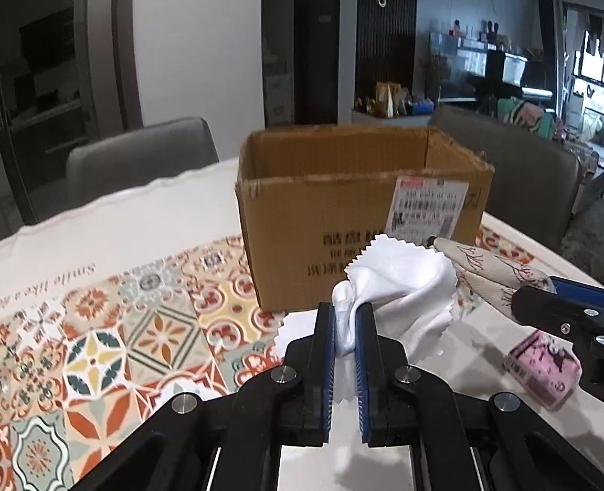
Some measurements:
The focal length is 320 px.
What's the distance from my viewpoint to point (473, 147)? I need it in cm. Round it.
55 centimeters
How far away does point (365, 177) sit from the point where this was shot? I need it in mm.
247 millimeters
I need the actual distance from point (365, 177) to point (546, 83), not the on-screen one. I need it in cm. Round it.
493 centimeters
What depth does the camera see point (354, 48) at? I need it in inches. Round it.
89 inches
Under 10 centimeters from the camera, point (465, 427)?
Yes
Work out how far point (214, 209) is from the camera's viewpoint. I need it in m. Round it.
0.52 meters
